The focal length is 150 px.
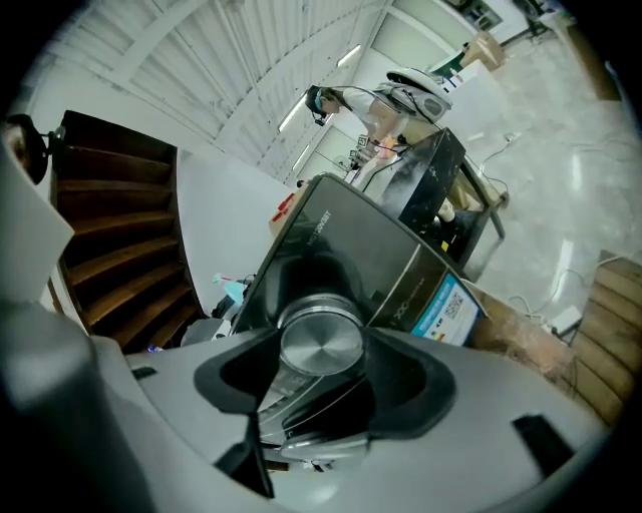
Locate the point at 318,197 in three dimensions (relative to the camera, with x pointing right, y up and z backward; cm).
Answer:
(-0.1, 3.6, -9.7)

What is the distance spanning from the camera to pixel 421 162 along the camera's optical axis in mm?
505

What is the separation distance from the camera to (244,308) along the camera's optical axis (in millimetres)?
106

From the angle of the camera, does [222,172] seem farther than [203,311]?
No

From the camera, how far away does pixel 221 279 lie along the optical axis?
532mm

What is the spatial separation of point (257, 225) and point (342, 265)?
1568mm

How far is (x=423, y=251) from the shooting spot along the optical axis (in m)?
0.11

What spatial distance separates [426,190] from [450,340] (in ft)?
1.80

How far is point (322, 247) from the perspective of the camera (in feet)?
0.34

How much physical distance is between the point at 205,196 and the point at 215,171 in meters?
0.29

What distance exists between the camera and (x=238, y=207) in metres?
1.42

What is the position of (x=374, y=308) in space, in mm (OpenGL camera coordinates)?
(42, -44, -111)

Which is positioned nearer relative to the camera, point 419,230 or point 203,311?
point 419,230

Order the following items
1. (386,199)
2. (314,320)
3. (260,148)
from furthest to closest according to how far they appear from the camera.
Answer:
(260,148)
(386,199)
(314,320)

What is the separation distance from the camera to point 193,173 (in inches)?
48.01

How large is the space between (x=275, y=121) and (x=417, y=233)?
12.447ft

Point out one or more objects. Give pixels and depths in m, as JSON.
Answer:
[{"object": "dark control panel", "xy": [330, 240], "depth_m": 0.102}]

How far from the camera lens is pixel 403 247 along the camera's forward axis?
0.11 m
